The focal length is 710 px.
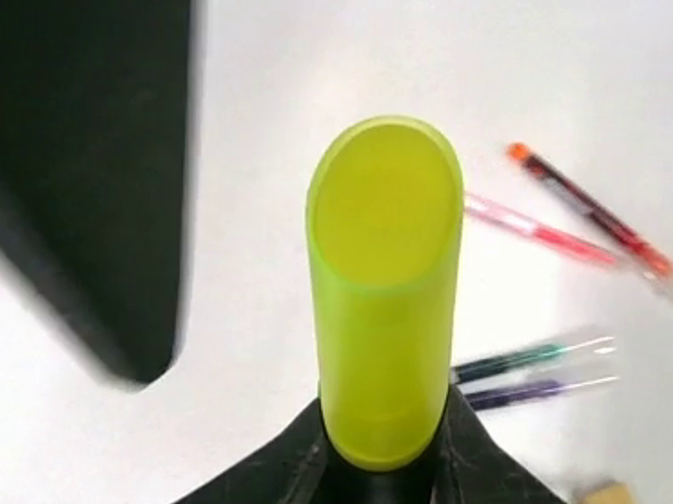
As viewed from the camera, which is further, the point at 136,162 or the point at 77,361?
the point at 77,361

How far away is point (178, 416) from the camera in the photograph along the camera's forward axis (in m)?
0.374

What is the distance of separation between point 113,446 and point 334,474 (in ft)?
0.994

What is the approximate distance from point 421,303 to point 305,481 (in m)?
0.032

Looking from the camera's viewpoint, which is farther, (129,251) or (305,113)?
(305,113)

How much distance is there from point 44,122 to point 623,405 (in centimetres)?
32.6

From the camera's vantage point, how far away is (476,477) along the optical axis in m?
0.088

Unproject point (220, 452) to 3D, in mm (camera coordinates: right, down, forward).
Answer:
(-59, 102, 363)

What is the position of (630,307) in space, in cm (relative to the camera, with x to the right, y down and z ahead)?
(15.4, 2.9, 35.5)

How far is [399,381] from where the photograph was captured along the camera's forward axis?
8.3 centimetres

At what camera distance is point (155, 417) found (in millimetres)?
376

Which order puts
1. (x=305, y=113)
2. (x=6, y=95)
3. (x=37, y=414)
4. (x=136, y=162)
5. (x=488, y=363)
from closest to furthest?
(x=6, y=95) < (x=136, y=162) < (x=488, y=363) < (x=37, y=414) < (x=305, y=113)

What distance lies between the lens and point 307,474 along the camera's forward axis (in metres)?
0.091

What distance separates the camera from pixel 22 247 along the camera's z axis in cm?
7.8

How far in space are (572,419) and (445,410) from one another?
250 mm

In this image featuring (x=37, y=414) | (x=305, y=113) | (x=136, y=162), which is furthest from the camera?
(x=305, y=113)

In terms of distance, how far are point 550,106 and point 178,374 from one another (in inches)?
10.14

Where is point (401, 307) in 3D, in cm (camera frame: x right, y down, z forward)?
(0.7, 0.6, 7.2)

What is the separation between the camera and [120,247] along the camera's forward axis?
9.3 cm

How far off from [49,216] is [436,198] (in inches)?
1.60

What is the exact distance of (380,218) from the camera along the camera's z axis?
70 millimetres

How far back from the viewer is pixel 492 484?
0.279 feet
